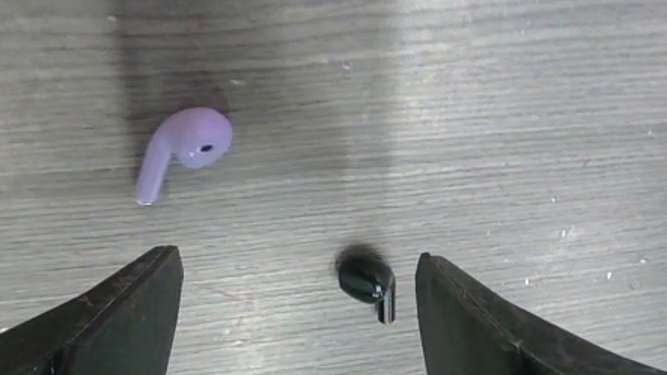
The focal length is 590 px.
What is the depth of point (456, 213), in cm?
18.7
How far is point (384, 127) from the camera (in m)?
0.164
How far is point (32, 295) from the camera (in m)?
0.172
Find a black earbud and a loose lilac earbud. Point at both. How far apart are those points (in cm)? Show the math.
Black earbud: pixel (368, 279), depth ~ 18.4 cm
Loose lilac earbud: pixel (184, 149), depth ~ 15.3 cm
Offset across the image ~ 6.3 cm
Depth offset = 18.4 - 15.3 = 3.1 cm
Straight-line distance = sqrt(offset across the image**2 + depth offset**2) = sqrt(6.3**2 + 3.1**2) = 7.0 cm
